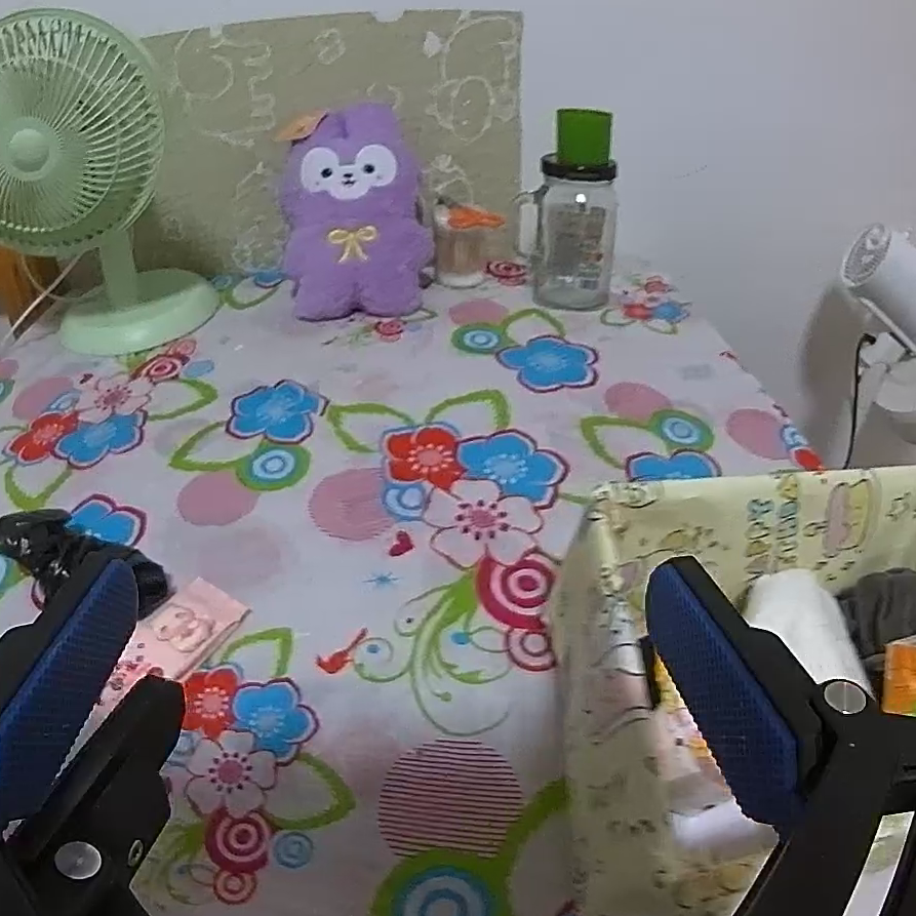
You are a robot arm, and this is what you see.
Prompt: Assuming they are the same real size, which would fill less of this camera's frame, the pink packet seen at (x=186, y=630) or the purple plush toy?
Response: The purple plush toy

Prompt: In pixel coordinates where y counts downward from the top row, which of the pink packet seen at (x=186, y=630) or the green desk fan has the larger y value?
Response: The pink packet

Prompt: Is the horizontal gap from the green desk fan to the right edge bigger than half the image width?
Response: Yes

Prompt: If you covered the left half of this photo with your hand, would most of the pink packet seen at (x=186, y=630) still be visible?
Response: No

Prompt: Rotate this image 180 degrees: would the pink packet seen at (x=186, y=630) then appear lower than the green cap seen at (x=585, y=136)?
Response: No

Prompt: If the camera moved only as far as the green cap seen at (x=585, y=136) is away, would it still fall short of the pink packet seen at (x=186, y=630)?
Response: No

